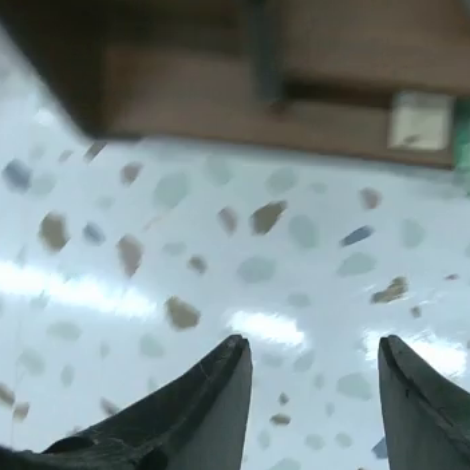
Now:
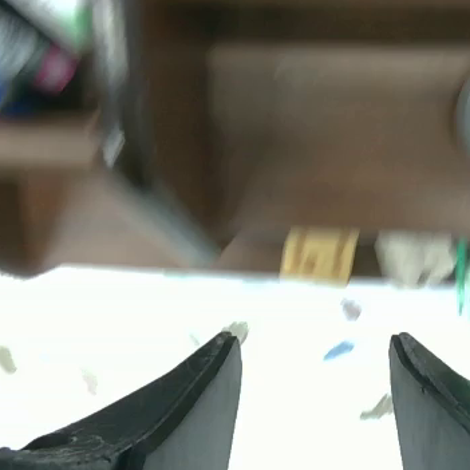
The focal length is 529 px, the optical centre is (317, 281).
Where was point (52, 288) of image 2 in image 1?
[104, 171]
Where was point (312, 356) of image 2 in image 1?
[332, 242]
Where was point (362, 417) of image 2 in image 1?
[373, 300]
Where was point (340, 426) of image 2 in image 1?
[354, 309]
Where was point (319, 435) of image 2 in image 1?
[334, 317]
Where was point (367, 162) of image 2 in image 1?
[410, 9]
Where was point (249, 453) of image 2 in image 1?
[271, 332]
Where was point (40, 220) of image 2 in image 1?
[117, 82]
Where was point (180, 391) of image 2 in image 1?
on the gripper
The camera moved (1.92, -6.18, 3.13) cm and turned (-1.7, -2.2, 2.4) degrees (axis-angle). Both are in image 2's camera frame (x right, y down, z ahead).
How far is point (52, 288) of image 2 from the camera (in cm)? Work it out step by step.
In image 1: (104, 171)
Lens distortion: small
Corrected for the turn = (104, 171) rotated by (1.7, 2.2, -2.4) degrees = (121, 165)
Parallax in y = 165 - 288 = -123 px
Pixels from centre = 165 - 281 = -116 px
Depth = (focal length * move down - pixels from centre * move ahead) / parallax = (529 * (-6.18) - (-116) * 3.13) / (-123) = (-3269.22 - (-363.08)) / (-123) = -2906.14 / (-123) = 23.6 cm
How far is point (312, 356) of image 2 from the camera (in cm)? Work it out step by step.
In image 1: (332, 242)
Lens distortion: small
Corrected for the turn = (332, 242) rotated by (1.7, 2.2, -2.4) degrees = (350, 225)
Parallax in y = 225 - 356 = -131 px
Pixels from centre = 225 - 281 = -56 px
Depth = (focal length * move down - pixels from centre * move ahead) / parallax = (529 * (-6.18) - (-56) * 3.13) / (-131) = (-3269.22 - (-175.28)) / (-131) = -3093.94 / (-131) = 23.6 cm
